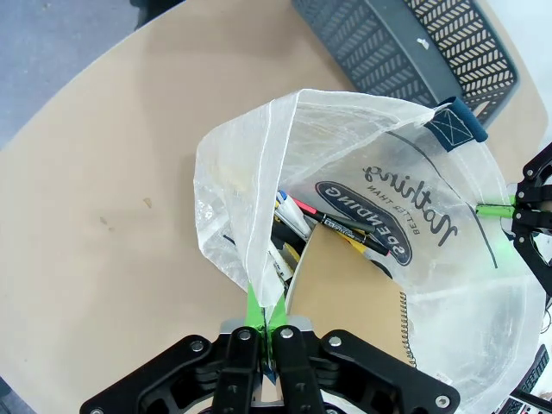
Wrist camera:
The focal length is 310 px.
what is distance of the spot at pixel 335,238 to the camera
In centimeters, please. 33.4 cm
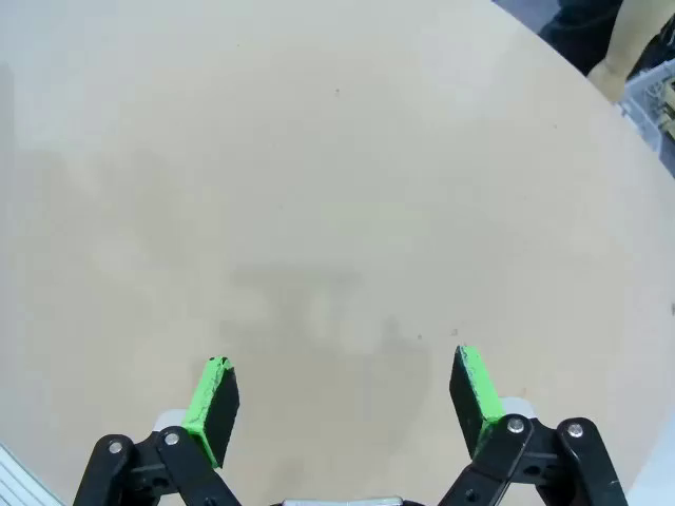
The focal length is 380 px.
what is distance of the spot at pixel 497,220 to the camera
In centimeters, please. 28.1 cm
